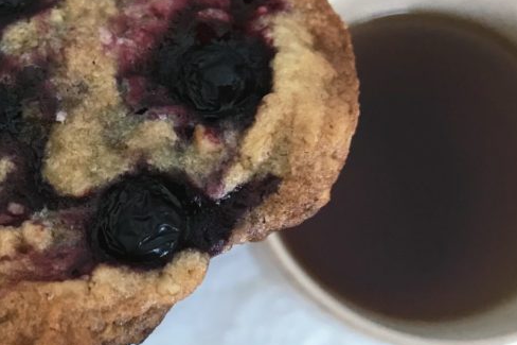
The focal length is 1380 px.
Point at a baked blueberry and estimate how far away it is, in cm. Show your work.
Position in the image: (226, 78)
Edge pixels: (176, 90), (270, 65)
Size in pixels = sqrt((270 - 176)^2 + (90 - 65)^2) = 97 px
Real size ≈ 1.5 cm
Distance = focal length * real size / size in pixels = 1380 * 1.5 / 97 = 21.3 cm
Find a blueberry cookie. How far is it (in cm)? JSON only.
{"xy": [9, 115], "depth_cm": 21.4}
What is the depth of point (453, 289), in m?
0.29
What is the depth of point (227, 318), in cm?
30.6
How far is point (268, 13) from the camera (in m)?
0.22
